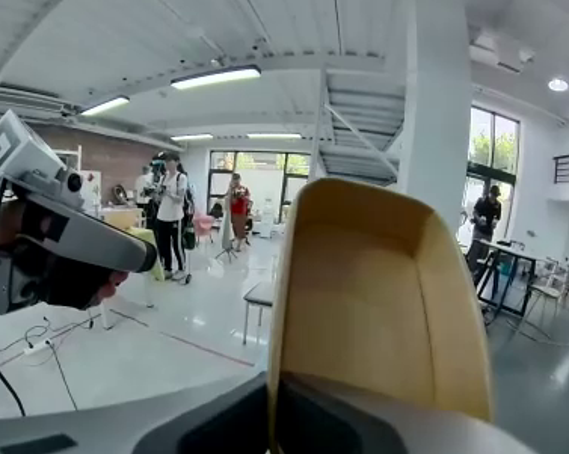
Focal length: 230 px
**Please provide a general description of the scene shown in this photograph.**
The photograph shows a bright indoor workspace with white walls, ceiling lights and tall windows, seen through a wide-angle lens. An object held in dark gripper jaws dominates the foreground, and another grey and black device extends in from the left. Several people stand in the background among tables and chairs.

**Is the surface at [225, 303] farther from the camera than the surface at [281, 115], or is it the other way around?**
the surface at [281, 115]

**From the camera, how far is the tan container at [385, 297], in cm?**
14.8 cm

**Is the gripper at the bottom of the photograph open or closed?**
The gripper is closed on the thin edge of a tan container.

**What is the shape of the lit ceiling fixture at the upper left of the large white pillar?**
Long and narrow, like a bar

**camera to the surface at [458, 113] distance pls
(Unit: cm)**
78.6 cm

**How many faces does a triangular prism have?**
A triangular prism has five faces.

